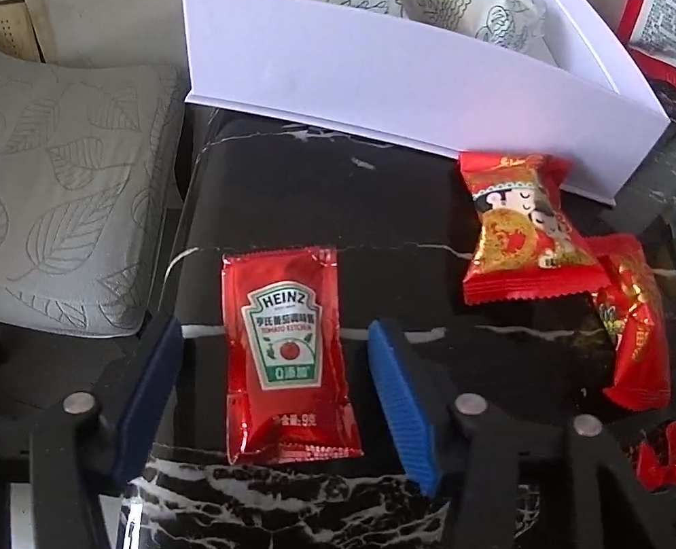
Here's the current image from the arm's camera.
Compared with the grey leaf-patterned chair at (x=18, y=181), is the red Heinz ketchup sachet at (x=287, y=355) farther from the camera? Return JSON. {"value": false}
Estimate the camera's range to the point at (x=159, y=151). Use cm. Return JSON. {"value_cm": 53.1}
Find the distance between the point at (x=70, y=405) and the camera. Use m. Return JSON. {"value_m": 0.069}
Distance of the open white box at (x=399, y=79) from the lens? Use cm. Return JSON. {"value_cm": 14.9}
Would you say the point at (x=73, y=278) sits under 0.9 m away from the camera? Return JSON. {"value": true}
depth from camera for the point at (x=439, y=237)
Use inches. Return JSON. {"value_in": 6.2}
